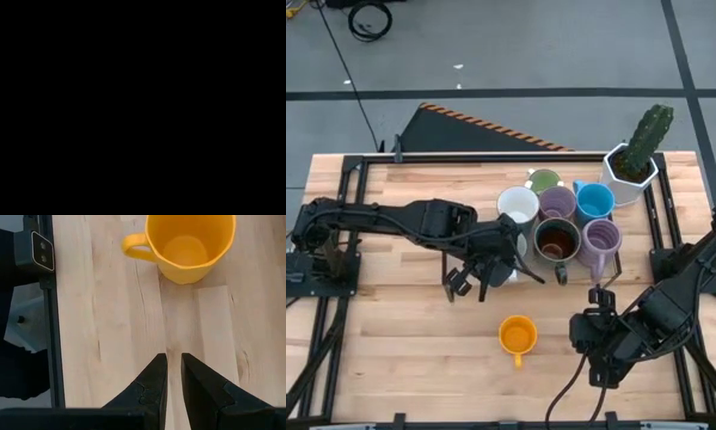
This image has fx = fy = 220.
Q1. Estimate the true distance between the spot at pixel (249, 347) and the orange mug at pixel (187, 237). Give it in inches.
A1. approx 6.8 in

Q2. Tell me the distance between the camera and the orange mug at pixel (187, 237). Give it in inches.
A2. About 11.8 in from the camera.

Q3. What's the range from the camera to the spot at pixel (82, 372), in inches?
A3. I'd estimate 12.3 in.

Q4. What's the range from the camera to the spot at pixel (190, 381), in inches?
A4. I'd estimate 3.4 in.

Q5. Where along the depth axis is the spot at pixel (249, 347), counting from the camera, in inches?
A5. 11.3 in or so.

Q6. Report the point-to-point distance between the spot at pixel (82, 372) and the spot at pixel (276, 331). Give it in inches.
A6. I get 10.7 in.

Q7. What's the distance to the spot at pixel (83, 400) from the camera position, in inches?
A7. I'd estimate 12.1 in.

